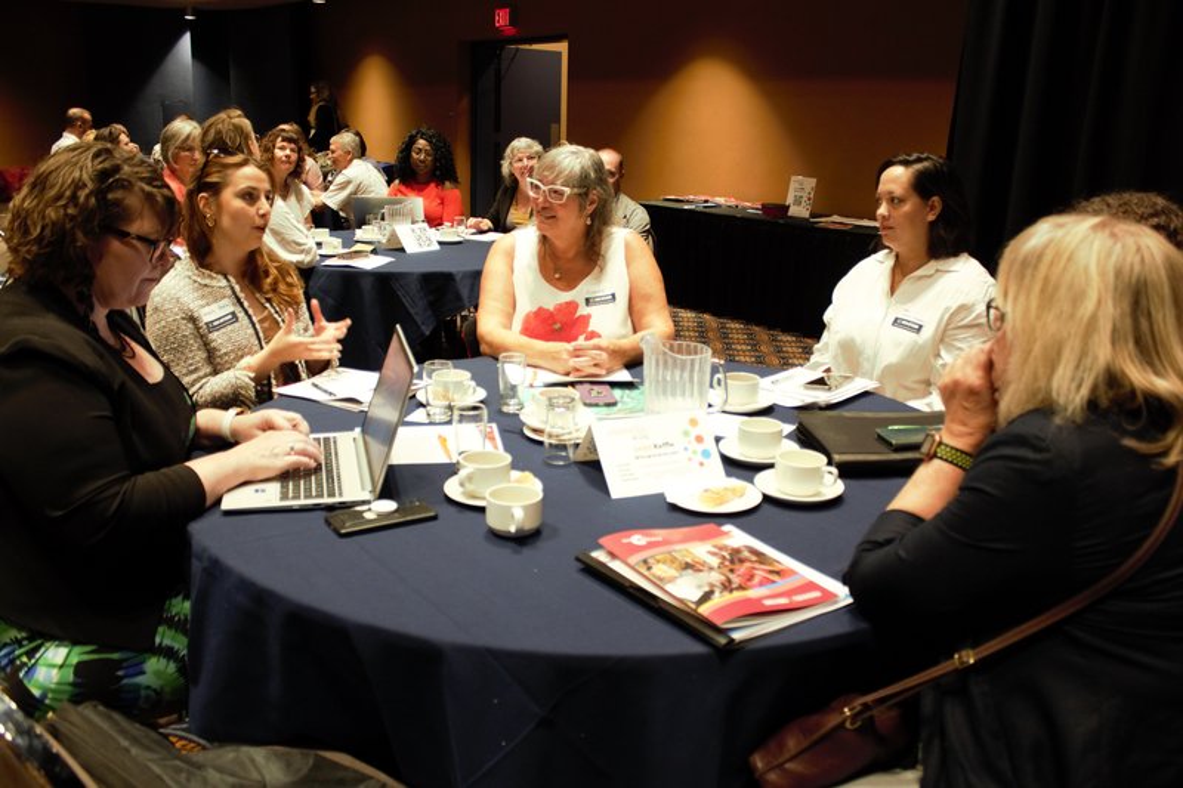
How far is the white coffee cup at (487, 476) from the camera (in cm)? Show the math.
Edges: (457, 473), (510, 473)
Actual size: about 10.1 cm
Size in pixels = 510 - 457 = 53 px
Focal length: about 900 px
Distance from the camera = focal length * actual size / size in pixels = 900 * 10.1 / 53 = 171.5 cm
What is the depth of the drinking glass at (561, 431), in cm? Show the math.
Edges: (562, 388), (559, 465)
Actual size: about 16.7 cm
Size in pixels = sqrt((562 - 559)^2 + (465 - 388)^2) = 77 px
Distance from the camera = focal length * actual size / size in pixels = 900 * 16.7 / 77 = 195.2 cm
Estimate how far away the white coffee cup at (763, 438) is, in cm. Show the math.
Edges: (736, 438), (783, 438)
Actual size: about 10.1 cm
Size in pixels = 783 - 736 = 47 px
Distance from the camera = focal length * actual size / size in pixels = 900 * 10.1 / 47 = 193.4 cm
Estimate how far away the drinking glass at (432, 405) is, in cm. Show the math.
Edges: (439, 359), (435, 423)
Actual size: about 15.7 cm
Size in pixels = sqrt((439 - 435)^2 + (423 - 359)^2) = 64 px
Distance from the camera = focal length * actual size / size in pixels = 900 * 15.7 / 64 = 220.8 cm
